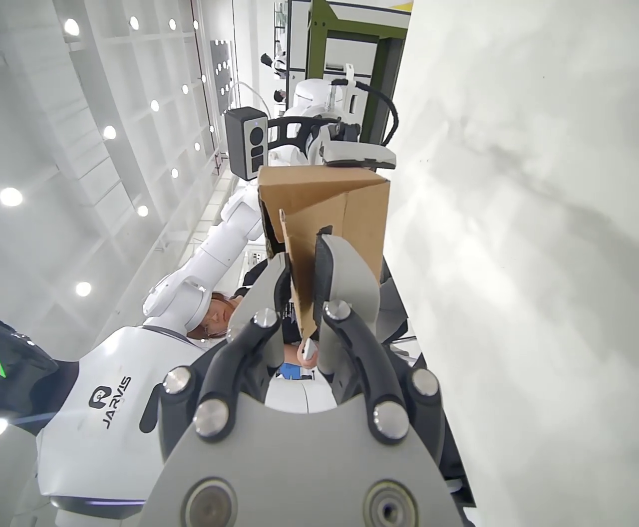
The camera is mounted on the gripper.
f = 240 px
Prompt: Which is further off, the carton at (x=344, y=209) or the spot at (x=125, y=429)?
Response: the spot at (x=125, y=429)

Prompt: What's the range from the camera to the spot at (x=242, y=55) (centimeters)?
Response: 541.0 centimeters

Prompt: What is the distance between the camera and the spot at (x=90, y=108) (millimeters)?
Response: 3521 millimeters

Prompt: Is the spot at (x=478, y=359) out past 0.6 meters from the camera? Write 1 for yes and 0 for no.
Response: 0

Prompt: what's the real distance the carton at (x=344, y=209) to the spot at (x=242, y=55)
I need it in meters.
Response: 7.171 meters

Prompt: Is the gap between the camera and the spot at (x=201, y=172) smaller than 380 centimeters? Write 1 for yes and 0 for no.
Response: 0

